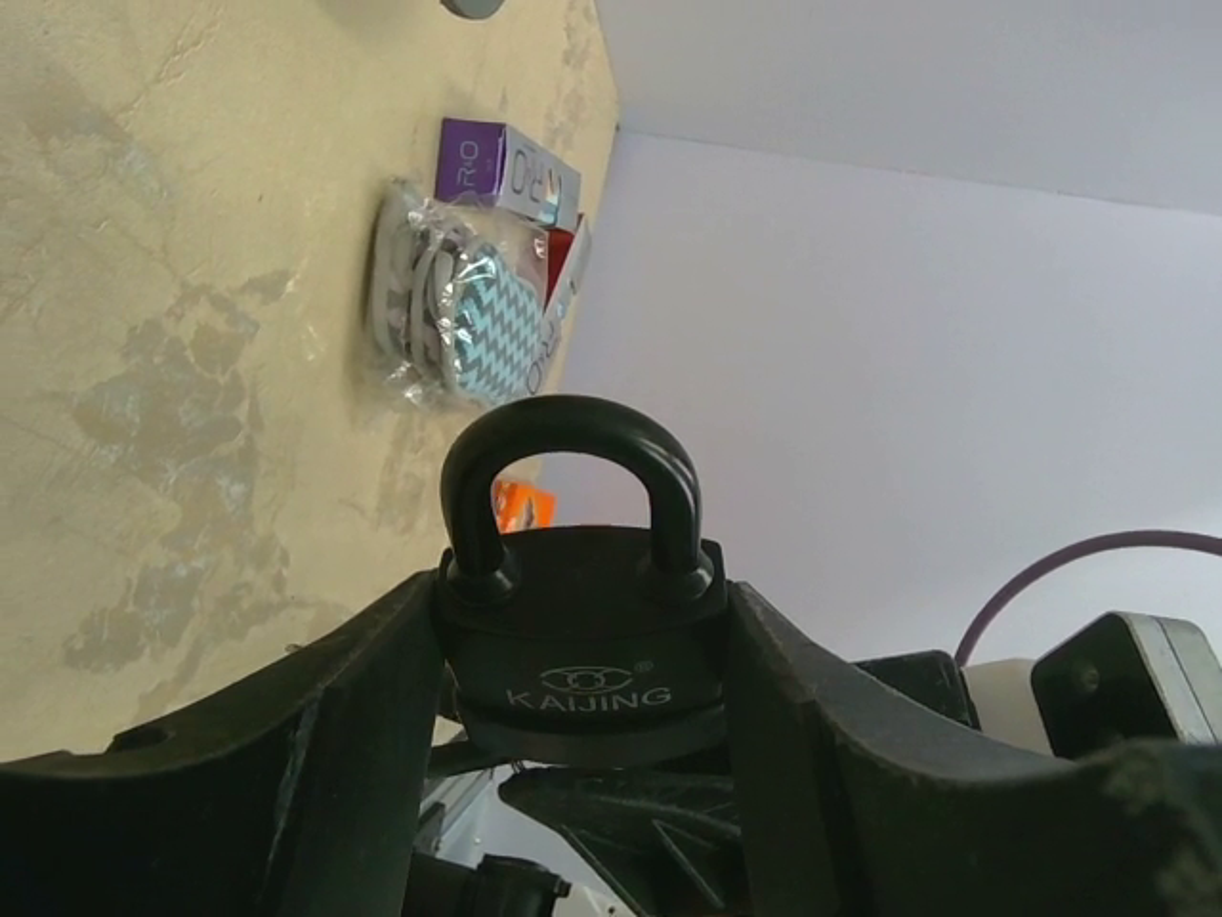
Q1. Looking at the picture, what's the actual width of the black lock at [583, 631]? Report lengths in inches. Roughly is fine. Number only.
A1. 2

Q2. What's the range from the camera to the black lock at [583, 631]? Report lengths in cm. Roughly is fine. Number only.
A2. 12

